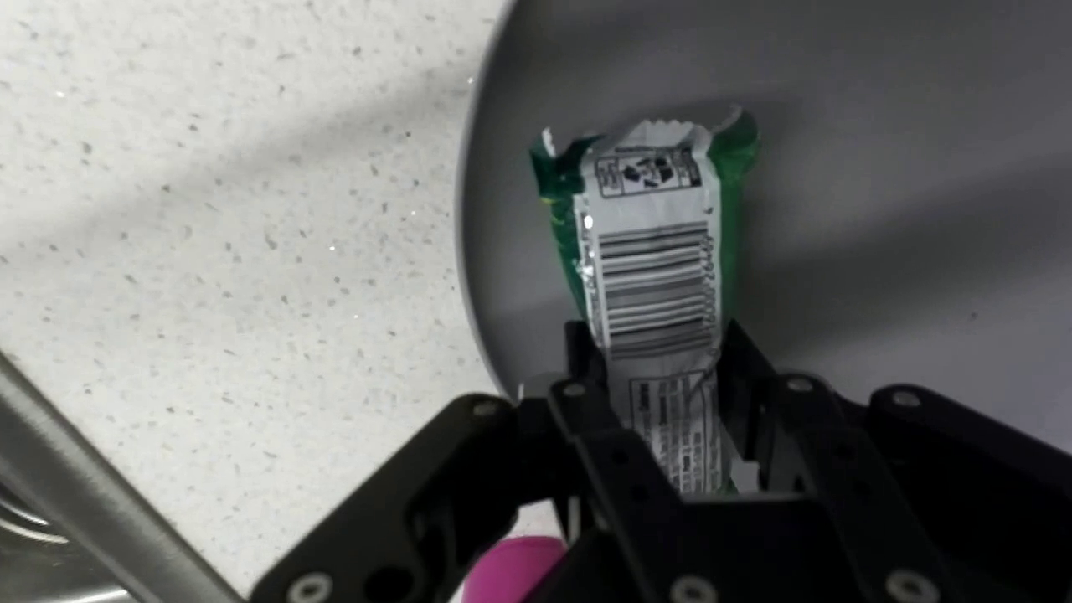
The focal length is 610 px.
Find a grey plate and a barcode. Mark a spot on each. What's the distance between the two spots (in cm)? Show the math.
Grey plate: at (906, 95), depth ~ 16.1 cm
Barcode: at (657, 287), depth ~ 14.4 cm
Offset in the image plane ~ 8.5 cm
Depth offset = 16.1 - 14.4 = 1.7 cm
Straight-line distance = sqrt(offset in the image plane**2 + depth offset**2) = sqrt(8.5**2 + 1.7**2) = 8.7 cm
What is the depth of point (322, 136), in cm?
16.8
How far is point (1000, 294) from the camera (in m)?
0.193
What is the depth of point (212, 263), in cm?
18.7
